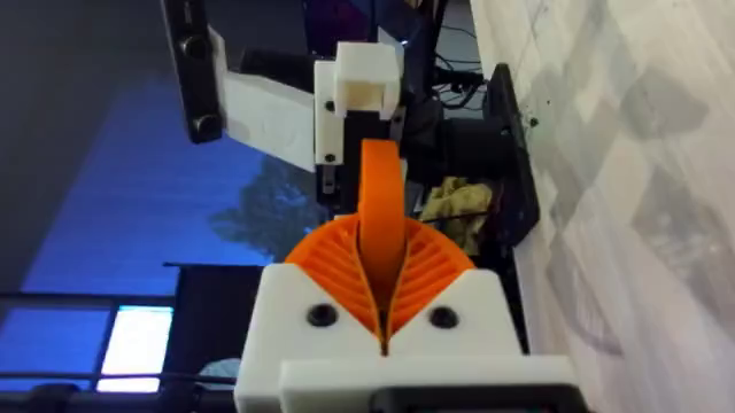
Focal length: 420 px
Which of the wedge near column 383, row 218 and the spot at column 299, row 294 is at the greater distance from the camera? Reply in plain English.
the wedge near column 383, row 218
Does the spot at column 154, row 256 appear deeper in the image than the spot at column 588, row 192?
Yes.
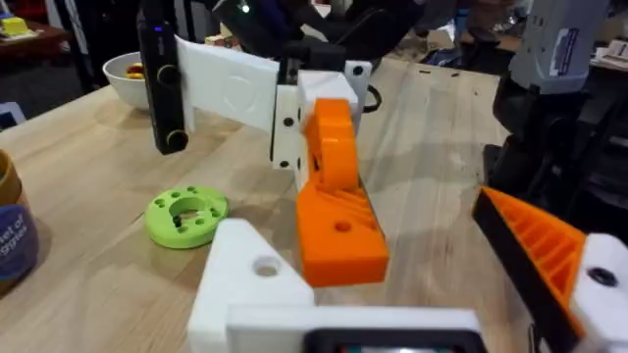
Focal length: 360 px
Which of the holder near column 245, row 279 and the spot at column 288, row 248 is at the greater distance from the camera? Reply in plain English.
the spot at column 288, row 248
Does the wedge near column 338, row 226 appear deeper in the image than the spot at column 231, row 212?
No.
